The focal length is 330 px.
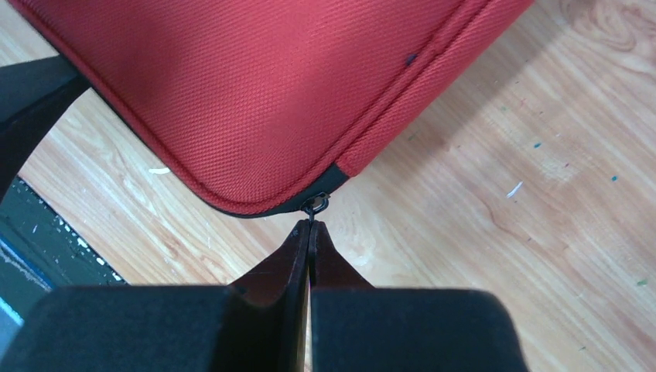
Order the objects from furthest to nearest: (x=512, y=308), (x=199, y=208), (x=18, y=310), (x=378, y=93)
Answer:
1. (x=18, y=310)
2. (x=199, y=208)
3. (x=512, y=308)
4. (x=378, y=93)

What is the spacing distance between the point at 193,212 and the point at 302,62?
188 millimetres

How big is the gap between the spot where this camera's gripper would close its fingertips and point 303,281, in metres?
0.068

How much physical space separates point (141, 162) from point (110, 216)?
5.9 cm

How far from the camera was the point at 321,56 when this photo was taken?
10.6 centimetres

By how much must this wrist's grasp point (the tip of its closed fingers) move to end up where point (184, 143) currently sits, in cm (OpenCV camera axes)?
(-4.7, -3.5, -2.4)

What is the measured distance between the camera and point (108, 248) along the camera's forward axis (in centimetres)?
28.4

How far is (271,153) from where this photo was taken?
4.64 inches

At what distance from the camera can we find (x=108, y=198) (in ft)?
0.897

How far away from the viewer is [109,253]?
284 mm

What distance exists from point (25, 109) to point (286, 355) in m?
0.142

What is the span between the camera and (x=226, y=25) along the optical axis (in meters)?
0.113

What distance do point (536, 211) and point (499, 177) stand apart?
0.030 meters

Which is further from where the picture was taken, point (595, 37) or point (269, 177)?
point (595, 37)

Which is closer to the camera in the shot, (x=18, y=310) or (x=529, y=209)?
(x=529, y=209)

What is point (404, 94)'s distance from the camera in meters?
0.109

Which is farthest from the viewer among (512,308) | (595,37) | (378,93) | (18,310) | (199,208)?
(18,310)

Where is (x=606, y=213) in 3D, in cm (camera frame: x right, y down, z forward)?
(16.6, 1.7, 19.4)

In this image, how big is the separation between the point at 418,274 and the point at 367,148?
0.145m

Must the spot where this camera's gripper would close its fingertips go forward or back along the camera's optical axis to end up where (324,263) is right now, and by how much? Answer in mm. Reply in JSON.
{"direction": "back", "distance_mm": 55}

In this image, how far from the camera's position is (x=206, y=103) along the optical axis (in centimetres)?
12.0

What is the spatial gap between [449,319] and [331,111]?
88mm

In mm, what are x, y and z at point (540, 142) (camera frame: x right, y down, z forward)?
(127, -25, 195)

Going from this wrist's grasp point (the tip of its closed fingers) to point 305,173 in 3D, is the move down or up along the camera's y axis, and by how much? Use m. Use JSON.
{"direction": "up", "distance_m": 0.023}

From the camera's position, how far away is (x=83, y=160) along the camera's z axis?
271mm

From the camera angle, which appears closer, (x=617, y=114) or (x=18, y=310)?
(x=617, y=114)

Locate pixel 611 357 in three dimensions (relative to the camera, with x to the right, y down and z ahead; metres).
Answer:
(0.182, 0.110, 0.209)
